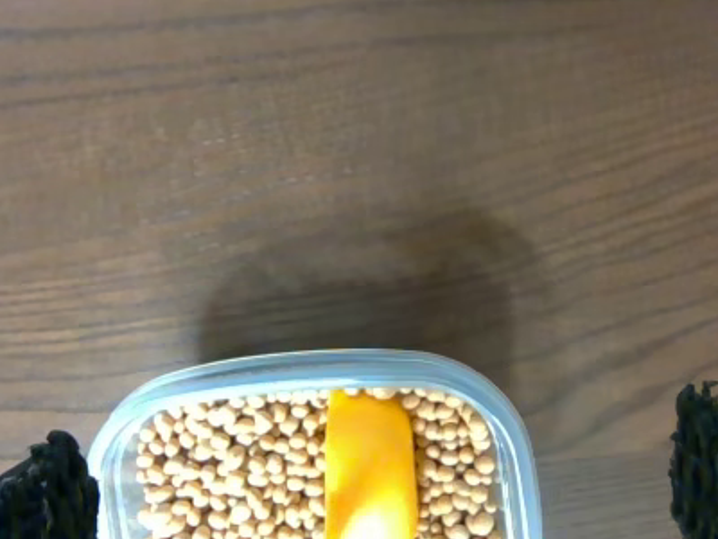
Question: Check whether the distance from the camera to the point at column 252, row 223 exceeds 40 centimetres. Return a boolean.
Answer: False

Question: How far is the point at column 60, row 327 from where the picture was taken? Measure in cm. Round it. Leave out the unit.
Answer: 29

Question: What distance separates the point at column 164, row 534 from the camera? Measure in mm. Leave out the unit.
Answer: 221

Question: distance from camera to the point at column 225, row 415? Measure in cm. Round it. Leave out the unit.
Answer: 22

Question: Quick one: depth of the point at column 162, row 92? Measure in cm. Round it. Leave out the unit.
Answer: 27

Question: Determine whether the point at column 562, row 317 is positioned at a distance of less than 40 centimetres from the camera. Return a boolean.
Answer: True

